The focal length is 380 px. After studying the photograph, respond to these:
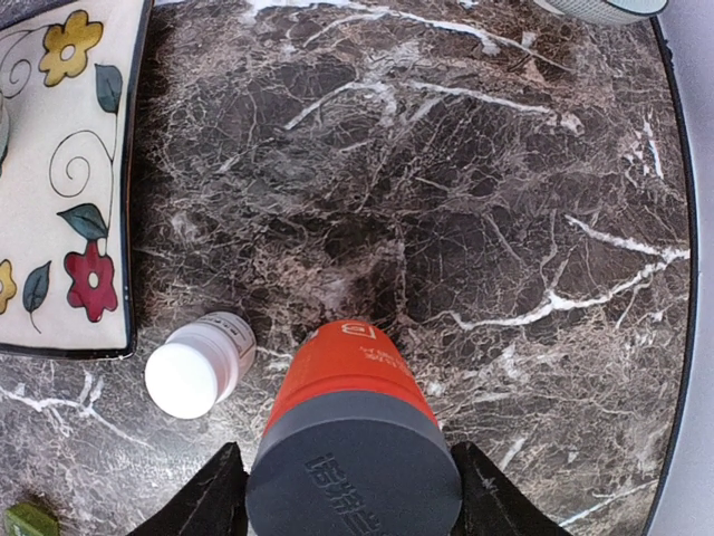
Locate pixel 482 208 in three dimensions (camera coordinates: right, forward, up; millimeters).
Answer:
(68, 182, 30)

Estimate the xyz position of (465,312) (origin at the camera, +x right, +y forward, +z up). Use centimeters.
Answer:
(6.0, 18.4, -2.2)

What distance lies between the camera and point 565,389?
189mm

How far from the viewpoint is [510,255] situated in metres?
0.184

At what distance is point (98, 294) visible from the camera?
0.164m

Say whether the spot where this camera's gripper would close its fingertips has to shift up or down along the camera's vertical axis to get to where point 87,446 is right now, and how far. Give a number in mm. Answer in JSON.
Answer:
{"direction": "down", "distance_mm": 57}

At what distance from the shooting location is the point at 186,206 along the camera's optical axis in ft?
0.580

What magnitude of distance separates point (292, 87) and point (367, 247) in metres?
0.089

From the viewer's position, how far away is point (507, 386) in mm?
187

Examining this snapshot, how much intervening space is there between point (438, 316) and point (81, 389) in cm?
20.5

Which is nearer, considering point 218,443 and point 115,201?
point 115,201

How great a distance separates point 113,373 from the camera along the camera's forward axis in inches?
7.04

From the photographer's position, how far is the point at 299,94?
17.7 cm

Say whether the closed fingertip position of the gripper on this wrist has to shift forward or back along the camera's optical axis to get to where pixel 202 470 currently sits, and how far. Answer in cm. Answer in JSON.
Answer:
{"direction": "back", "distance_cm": 1.7}

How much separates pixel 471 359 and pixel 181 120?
0.194 m

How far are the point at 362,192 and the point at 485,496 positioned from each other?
0.465ft

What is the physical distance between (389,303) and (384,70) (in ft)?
0.387

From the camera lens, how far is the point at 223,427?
182 mm

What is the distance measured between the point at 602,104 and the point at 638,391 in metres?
0.184

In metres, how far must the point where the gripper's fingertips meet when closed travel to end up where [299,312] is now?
0.096

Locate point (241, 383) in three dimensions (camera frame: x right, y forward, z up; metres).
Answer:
(-0.053, 0.182, -0.058)

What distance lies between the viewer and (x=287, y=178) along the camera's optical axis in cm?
17.8

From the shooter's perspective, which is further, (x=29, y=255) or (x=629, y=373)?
(x=629, y=373)

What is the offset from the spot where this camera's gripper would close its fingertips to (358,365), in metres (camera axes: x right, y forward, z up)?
(0.003, 0.020, 0.023)
